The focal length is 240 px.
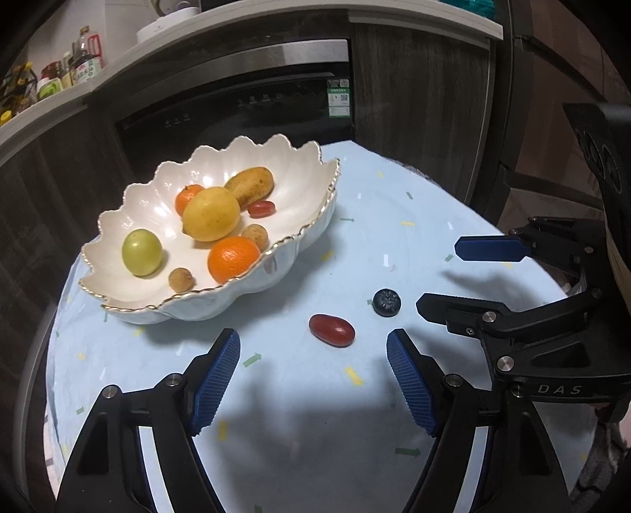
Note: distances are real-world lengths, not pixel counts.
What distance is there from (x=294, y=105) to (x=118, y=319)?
0.474 m

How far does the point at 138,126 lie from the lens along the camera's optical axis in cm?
40.6

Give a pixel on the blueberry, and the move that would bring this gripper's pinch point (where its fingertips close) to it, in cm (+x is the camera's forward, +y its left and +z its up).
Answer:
[387,302], offset (4.2, -5.5, 0.9)

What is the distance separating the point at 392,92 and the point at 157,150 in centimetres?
56.2

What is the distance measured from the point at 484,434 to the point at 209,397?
0.164m

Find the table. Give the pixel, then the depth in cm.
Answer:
[414,221], 24.5 cm

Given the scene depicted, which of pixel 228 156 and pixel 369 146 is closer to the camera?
pixel 228 156

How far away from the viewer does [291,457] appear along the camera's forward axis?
112 mm

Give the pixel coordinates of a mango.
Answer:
[251,186]

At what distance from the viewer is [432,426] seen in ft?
0.195

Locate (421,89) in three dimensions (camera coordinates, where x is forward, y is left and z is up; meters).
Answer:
(0.361, -0.225, 0.368)

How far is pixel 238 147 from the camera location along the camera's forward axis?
303mm

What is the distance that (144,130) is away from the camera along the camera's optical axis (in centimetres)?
41.8

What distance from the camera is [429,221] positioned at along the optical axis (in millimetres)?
243

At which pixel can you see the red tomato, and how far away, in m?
[331, 330], 0.160 m

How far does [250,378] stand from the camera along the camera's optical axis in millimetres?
152

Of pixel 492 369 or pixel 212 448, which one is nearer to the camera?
pixel 492 369

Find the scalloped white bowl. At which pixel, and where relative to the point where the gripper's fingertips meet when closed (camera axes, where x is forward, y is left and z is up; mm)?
(316, 170), offset (115, -4, 140)

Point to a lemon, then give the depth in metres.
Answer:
(212, 213), 0.213 metres

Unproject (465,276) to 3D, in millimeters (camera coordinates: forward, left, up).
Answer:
(189, -139, -7)

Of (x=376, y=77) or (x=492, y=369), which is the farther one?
(x=376, y=77)

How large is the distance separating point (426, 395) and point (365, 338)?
0.317ft

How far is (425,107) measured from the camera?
0.390 meters
